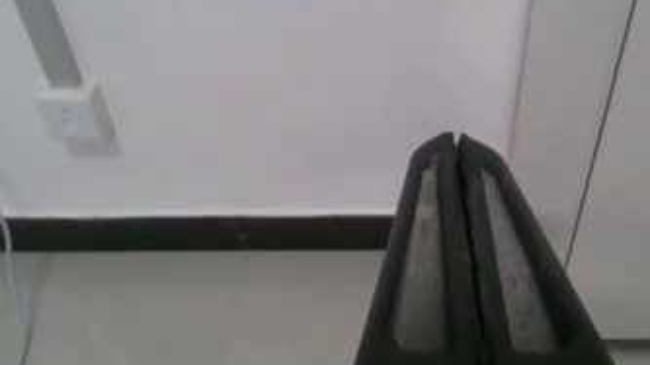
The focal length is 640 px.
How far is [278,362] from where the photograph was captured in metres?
0.77

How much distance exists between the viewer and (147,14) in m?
0.68

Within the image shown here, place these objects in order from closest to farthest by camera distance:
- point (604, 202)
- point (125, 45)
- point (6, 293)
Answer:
1. point (604, 202)
2. point (125, 45)
3. point (6, 293)

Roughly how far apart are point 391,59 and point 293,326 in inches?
13.77

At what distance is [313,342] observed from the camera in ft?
2.56

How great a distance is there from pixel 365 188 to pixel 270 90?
0.583ft

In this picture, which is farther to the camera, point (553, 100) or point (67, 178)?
point (67, 178)

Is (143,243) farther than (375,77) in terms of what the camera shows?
Yes

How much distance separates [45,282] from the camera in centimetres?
87.2

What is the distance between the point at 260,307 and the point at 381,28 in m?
0.38

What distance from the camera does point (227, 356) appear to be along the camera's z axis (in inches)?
30.64

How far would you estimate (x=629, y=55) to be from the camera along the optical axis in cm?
39.6

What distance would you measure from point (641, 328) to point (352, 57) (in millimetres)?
414

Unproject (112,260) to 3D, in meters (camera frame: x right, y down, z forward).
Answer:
(-0.283, 0.105, 0.886)

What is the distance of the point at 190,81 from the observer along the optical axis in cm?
72.0

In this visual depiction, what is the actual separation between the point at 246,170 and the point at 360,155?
142 mm

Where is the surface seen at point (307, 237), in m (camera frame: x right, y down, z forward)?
(-0.022, 0.073, 0.846)

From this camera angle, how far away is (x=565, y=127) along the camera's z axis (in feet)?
1.71

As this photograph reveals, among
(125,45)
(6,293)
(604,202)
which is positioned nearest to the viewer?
(604,202)

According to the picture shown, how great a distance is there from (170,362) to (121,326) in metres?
0.09

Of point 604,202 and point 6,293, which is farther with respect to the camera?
point 6,293

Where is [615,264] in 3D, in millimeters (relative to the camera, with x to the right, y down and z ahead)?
(260, 74, 538)

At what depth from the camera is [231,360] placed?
2.539 feet
